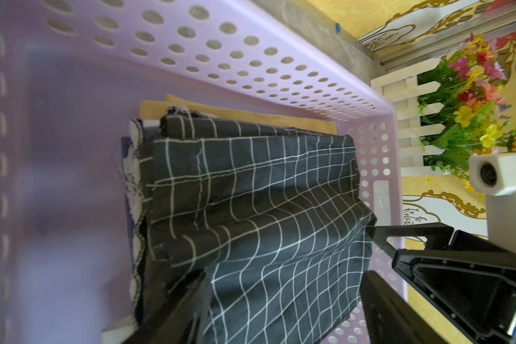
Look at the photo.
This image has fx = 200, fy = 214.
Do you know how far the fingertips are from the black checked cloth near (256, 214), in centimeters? around 4.0cm
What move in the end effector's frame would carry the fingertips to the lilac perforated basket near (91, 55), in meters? left 0.103m / up 0.091m / forward 0.058m
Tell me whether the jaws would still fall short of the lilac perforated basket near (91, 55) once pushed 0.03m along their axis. yes
